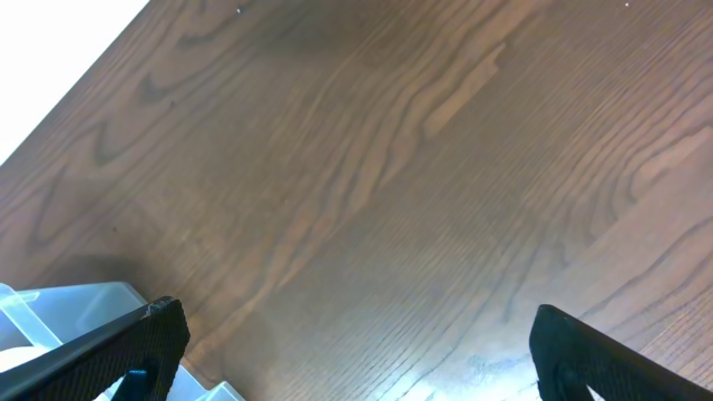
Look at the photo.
Query: Please tell me the depth of the spot at (661,60) as seen from the camera.
Result: 33.9 cm
Query: How much distance separates the camera from the spot at (485,79)?
Result: 36.1 cm
Query: What depth does the camera see the spot at (413,19) at?
Result: 37.3 cm
Query: Tell me how far it is between the spot at (661,60) and the spot at (462,103).
Result: 18.6 cm
Query: How far away from the viewer does the spot at (110,80) sit?
Result: 41.9 cm
Query: I need to know: is the spot at (462,103) over 90 cm from the camera?
Result: nope
Query: Find the depth of the spot at (656,70).
Result: 33.9 cm
Query: depth from camera for the spot at (78,52)
Result: 40.7 cm
